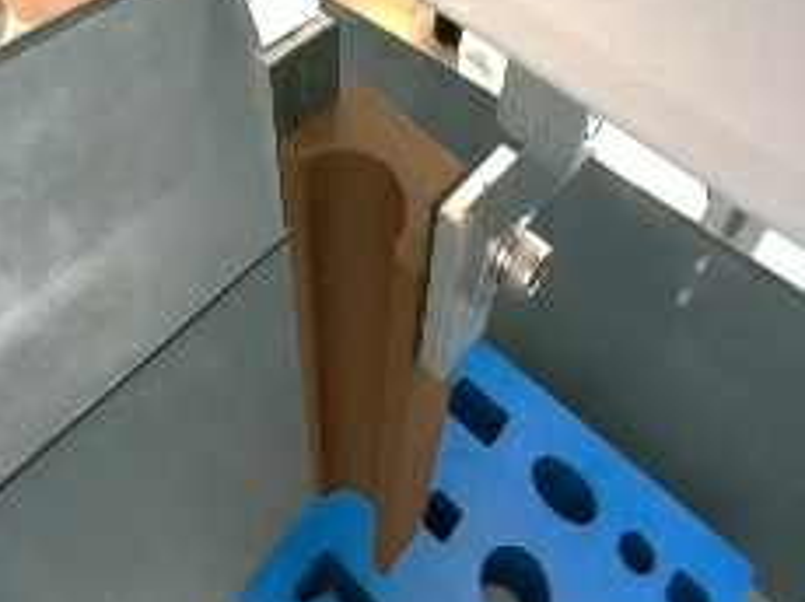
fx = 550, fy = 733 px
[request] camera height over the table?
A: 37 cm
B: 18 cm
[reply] A
